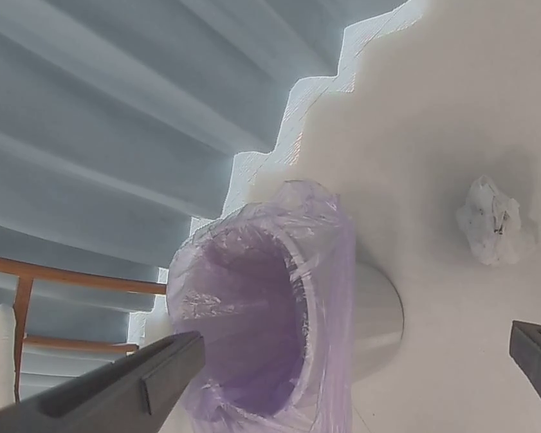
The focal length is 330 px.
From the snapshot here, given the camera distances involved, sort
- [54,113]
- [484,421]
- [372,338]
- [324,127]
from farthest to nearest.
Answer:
[324,127] > [54,113] > [372,338] > [484,421]

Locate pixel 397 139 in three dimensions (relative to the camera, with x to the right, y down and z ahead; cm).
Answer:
(21.6, -13.3, 53.7)

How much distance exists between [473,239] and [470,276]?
0.191ft

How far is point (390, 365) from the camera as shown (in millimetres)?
447

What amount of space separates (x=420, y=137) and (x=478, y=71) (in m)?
0.153

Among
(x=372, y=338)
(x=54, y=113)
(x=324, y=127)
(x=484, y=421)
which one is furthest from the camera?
(x=324, y=127)

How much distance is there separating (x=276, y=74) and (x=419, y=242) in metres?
0.457

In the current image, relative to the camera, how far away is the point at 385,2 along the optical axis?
0.562 meters

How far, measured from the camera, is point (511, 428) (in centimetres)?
28.8

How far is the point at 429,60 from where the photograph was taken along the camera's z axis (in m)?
0.520

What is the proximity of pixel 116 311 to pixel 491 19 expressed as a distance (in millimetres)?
1182

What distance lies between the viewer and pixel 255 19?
53.7 centimetres

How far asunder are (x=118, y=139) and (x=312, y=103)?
41.1 cm

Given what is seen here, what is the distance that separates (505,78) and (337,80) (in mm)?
362

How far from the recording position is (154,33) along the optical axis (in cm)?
50.0

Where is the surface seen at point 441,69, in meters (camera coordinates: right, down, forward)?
(0.293, -0.258, 0.497)

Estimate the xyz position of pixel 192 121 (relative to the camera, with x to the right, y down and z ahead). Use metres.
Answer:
(-0.157, -0.179, 0.644)

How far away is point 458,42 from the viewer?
48.2 centimetres

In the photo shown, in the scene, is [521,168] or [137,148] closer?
[521,168]

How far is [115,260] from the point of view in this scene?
769mm

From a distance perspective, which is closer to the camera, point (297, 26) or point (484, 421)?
point (484, 421)

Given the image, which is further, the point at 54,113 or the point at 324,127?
the point at 324,127

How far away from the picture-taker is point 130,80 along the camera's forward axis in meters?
0.539
